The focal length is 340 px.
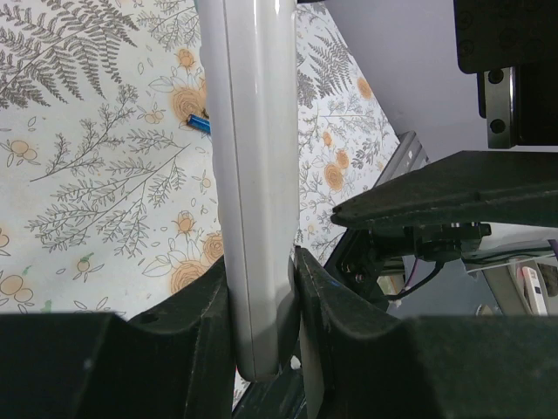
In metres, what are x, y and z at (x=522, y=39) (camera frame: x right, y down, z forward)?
(0.090, -0.062, 0.121)

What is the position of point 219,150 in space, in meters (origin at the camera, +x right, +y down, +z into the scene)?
(-0.013, -0.015, 0.081)

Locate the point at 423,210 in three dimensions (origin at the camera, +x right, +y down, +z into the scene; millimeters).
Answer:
(44, -1, 100)

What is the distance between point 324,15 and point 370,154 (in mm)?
241

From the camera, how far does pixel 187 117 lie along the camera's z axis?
0.335m

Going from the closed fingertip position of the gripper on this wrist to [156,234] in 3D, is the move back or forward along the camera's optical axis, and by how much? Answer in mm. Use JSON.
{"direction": "forward", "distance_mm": 139}

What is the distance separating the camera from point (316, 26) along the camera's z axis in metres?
0.534

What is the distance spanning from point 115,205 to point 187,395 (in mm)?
240

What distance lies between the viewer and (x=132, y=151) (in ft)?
0.952

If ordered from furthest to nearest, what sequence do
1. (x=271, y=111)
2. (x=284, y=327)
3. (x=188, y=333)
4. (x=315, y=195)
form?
(x=315, y=195) → (x=284, y=327) → (x=271, y=111) → (x=188, y=333)

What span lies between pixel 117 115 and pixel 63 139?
4.9 centimetres

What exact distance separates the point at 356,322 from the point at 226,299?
3.6cm

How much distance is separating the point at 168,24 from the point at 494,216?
0.356 meters

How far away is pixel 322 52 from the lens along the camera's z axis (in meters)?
0.527

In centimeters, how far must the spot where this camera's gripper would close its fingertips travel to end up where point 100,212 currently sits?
17.4

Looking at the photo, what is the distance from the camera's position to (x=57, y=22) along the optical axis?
272mm

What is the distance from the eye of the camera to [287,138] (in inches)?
3.31

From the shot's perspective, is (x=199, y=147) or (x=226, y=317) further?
(x=199, y=147)

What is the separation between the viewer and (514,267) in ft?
2.509

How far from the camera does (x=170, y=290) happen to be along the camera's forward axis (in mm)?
286

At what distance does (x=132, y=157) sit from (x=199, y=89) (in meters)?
0.112

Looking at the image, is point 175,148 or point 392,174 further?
point 392,174

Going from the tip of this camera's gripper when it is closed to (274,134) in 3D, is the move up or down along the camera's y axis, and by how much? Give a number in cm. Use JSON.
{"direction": "up", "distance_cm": 3.6}

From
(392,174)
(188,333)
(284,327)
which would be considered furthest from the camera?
(392,174)

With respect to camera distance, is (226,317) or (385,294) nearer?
(226,317)

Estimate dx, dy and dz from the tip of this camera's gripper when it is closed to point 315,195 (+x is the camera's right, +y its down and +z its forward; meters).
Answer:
(0.056, -0.039, 0.290)

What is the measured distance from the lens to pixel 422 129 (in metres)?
0.669
